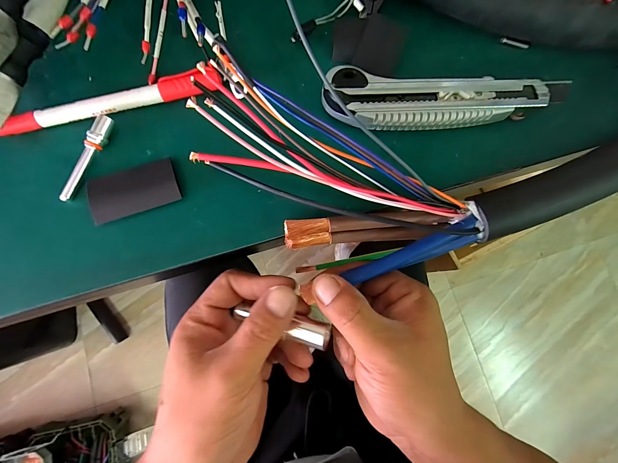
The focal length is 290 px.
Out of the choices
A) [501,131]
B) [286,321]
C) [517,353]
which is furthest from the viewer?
[517,353]

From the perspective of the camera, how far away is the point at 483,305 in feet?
3.35

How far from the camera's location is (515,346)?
100.4 centimetres

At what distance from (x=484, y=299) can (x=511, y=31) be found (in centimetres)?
101.0

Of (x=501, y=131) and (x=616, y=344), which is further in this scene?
(x=616, y=344)

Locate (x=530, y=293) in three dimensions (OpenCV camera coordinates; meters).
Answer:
(0.787, 0.221, 1.038)

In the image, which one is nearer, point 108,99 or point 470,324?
point 108,99

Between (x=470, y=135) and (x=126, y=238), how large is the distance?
0.24m

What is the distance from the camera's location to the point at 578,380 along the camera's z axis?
1.04 metres

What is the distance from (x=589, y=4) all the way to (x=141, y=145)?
31.5cm

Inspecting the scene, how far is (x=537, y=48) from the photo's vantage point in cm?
22.4

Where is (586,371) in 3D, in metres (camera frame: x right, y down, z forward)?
(0.984, 0.497, 1.039)

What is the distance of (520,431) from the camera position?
38.33 inches

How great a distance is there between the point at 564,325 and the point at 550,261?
23.0 cm

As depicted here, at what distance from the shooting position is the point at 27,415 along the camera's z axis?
88.1 cm

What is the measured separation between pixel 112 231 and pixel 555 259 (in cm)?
132.7

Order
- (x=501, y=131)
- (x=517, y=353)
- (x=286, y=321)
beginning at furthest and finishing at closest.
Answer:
1. (x=517, y=353)
2. (x=501, y=131)
3. (x=286, y=321)

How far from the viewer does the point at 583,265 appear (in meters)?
1.06

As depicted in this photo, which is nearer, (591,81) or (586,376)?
(591,81)

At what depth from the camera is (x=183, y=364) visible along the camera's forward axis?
6.46 inches

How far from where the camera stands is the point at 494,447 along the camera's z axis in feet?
0.59

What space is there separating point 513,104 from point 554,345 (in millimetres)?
1211

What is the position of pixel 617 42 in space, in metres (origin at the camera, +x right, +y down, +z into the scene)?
(0.227, -0.139, 0.216)
